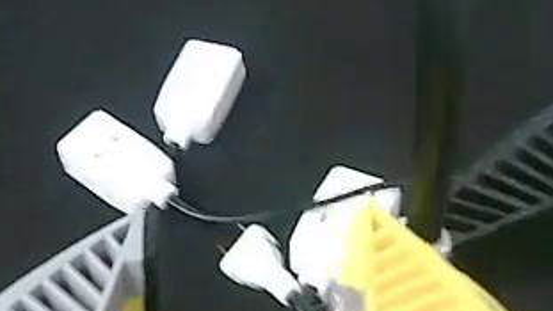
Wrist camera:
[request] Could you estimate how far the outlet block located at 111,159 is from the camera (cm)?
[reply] Around 35.5 cm
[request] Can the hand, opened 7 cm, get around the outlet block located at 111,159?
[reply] Yes
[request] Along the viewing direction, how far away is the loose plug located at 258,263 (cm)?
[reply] Around 32.0 cm
